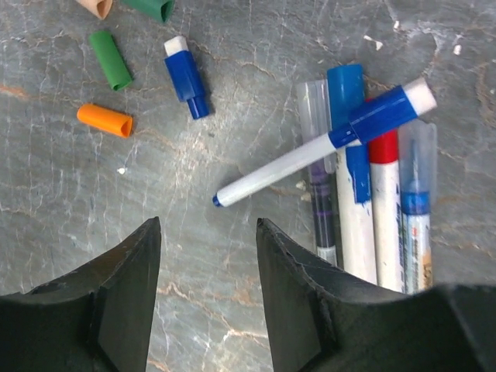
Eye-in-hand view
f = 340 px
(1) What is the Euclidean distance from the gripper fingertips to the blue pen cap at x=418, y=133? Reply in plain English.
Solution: The gap from the gripper tips to the blue pen cap at x=418, y=133 is around 10.2 cm.
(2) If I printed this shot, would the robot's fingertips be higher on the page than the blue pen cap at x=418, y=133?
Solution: No.
